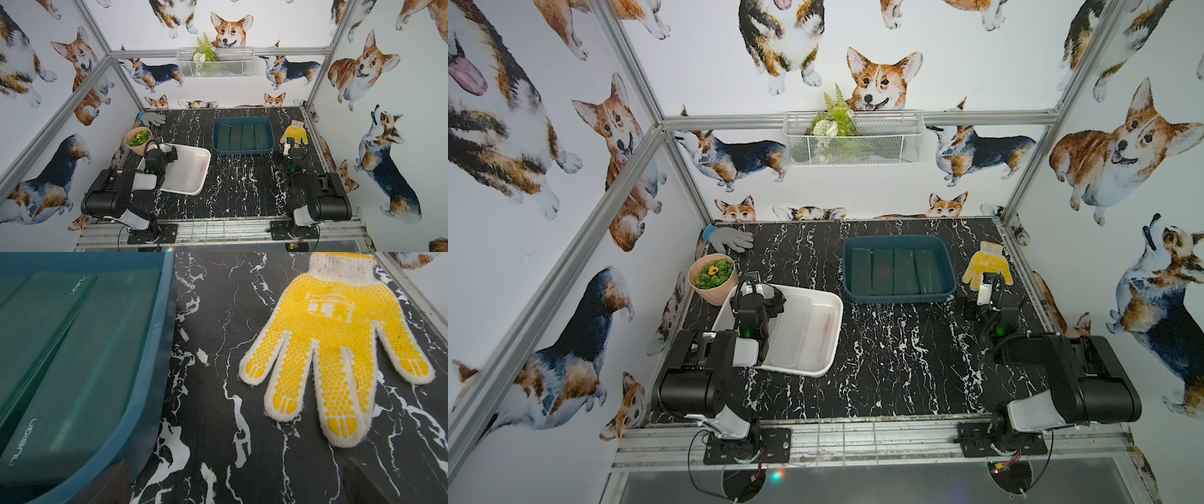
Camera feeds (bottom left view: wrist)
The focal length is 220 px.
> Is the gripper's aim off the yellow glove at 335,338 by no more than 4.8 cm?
no
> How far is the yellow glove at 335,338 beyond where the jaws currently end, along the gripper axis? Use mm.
126
